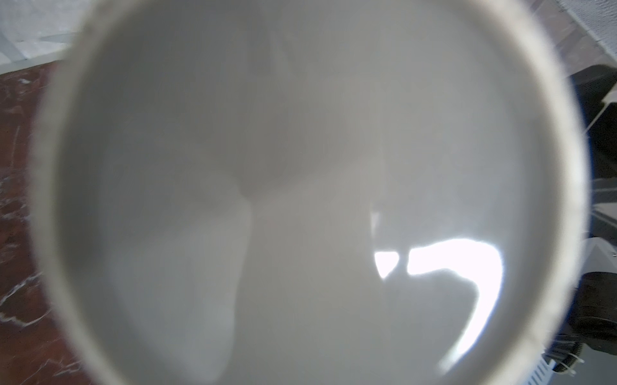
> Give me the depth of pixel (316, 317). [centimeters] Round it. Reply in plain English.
That's 8 cm.
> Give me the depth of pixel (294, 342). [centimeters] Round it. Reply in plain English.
That's 7 cm.
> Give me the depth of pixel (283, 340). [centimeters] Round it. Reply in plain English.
That's 8 cm.
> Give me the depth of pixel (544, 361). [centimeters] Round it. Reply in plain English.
That's 36 cm.
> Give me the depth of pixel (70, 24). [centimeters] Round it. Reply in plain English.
That's 35 cm.
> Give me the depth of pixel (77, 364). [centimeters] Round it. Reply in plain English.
That's 24 cm.
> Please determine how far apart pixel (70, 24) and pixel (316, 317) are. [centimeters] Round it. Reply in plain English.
Around 56 cm.
